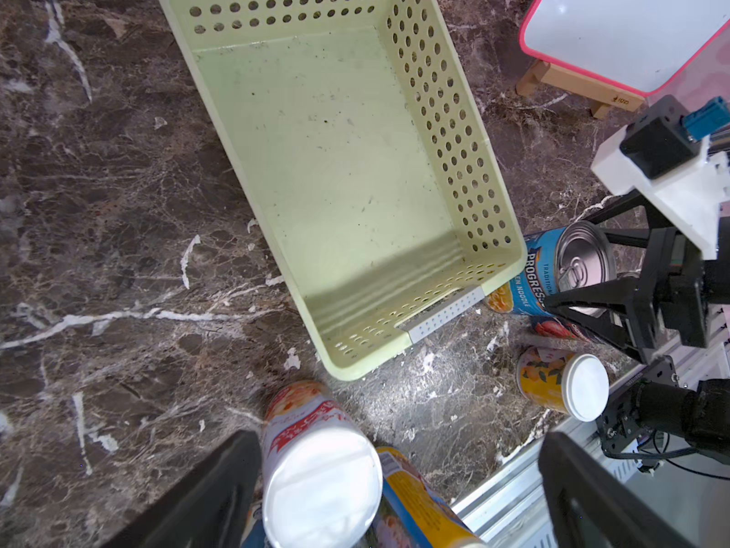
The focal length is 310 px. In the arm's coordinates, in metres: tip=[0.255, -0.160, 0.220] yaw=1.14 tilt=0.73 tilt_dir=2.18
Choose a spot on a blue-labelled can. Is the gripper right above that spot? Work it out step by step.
Blue-labelled can: pixel (571, 259)
Going straight down, the gripper lands at: (306, 363)
Gap right in the image ≈ 0.212 m
Gap up in the image ≈ 0.085 m
Image right, in the arm's axes = (cos(yaw), sin(yaw)) = (cos(1.14), sin(1.14)) = (0.418, 0.909)
Image up, in the arm's axes = (-sin(yaw), cos(yaw)) = (-0.909, 0.418)
Move = gap right × image right + gap up × image up = 0.212 × (0.418, 0.909) + 0.085 × (-0.909, 0.418) = (0.011, 0.228) m
Goal = tip + move = (0.255, -0.160) + (0.011, 0.228) = (0.266, 0.068) m
Distance to move = √(0.011² + 0.228²) = 0.228 m
Lined up (within 0.02 m)? 0.228 ≥ 0.02, so no
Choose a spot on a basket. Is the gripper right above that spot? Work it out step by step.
Basket: pixel (334, 88)
Going straight down, the gripper lands at: (306, 363)
Gap right in the image ≈ 0.017 m
Gap up in the image ≈ 0.253 m
Image right, in the arm's axes = (cos(yaw), sin(yaw)) = (cos(1.14), sin(1.14)) = (0.418, 0.909)
Image up, in the arm's axes = (-sin(yaw), cos(yaw)) = (-0.909, 0.418)
Move = gap right × image right + gap up × image up = 0.017 × (0.418, 0.909) + 0.253 × (-0.909, 0.418) = (-0.223, 0.121) m
Goal = tip + move = (0.255, -0.160) + (-0.223, 0.121) = (0.032, -0.039) m
Distance to move = √((-0.223)² + 0.121²) = 0.254 m
Lined up (within 0.02 m)? 0.254 ≥ 0.02, so no
